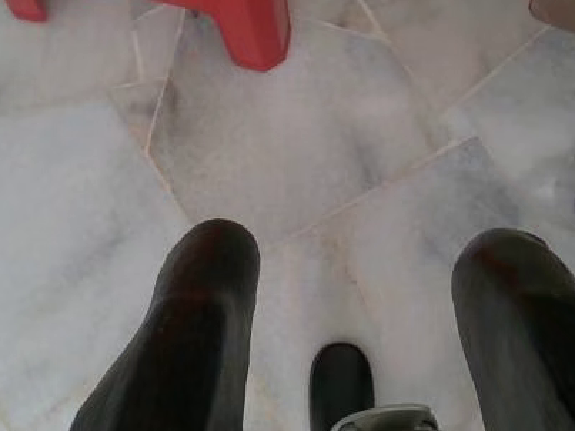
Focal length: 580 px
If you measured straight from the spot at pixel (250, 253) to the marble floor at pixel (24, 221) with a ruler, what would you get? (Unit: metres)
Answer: approximately 0.653 m
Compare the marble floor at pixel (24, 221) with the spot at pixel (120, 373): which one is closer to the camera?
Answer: the spot at pixel (120, 373)
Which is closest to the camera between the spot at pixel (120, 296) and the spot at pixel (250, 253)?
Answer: the spot at pixel (250, 253)
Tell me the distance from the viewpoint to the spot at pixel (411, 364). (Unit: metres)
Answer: approximately 0.638 m
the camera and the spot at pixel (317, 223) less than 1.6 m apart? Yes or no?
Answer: yes
